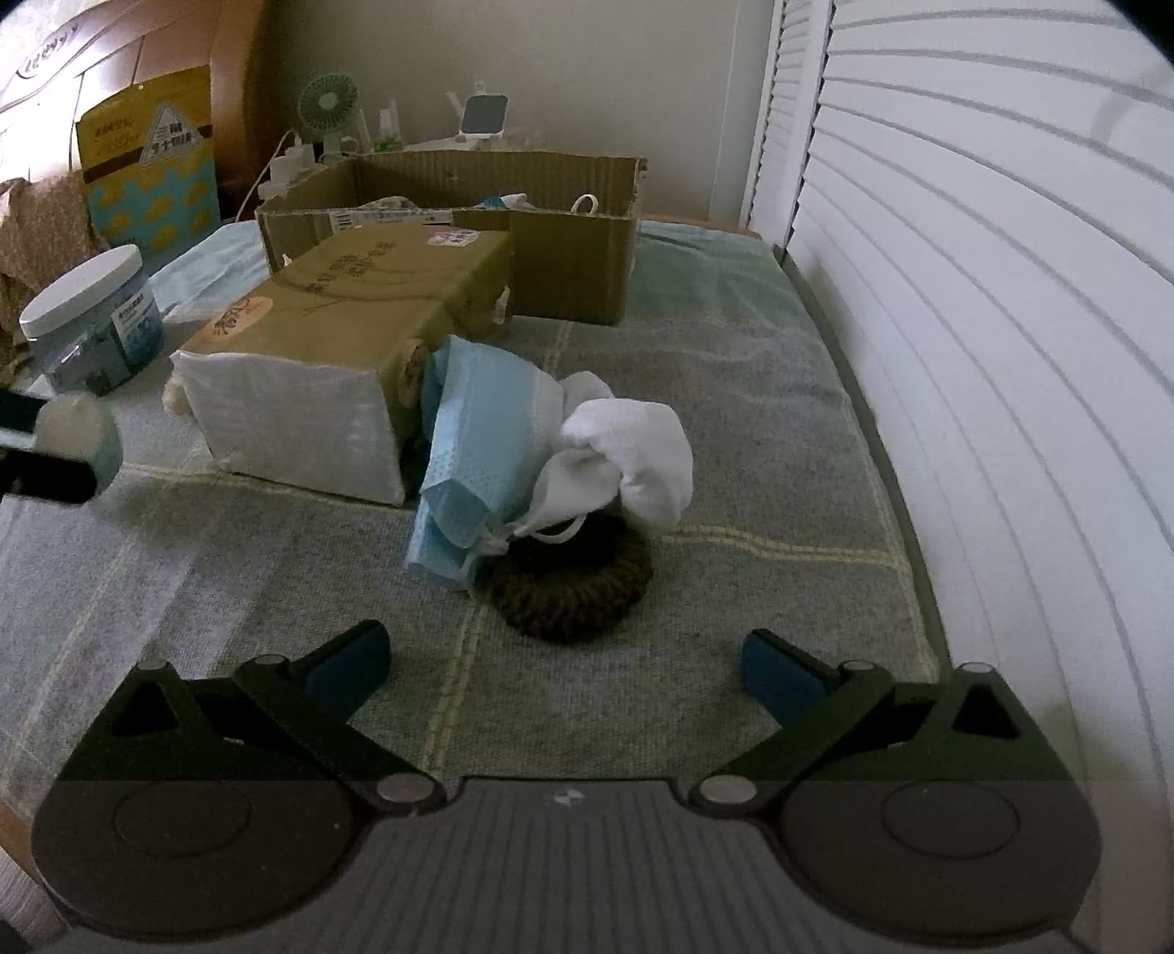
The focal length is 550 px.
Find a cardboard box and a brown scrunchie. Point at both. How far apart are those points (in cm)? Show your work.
Cardboard box: pixel (572, 263), depth ≈ 25.8 cm
Brown scrunchie: pixel (569, 591), depth ≈ 15.0 cm
Gap across the image ≈ 14.5 cm
Depth gap = 25.8 - 15.0 = 10.8 cm
Total distance = √(gap across the image² + depth gap²) = √(14.5² + 10.8²) = 18.1 cm
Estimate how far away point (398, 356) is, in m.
0.158
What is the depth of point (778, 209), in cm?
44.7
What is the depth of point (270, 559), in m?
0.170
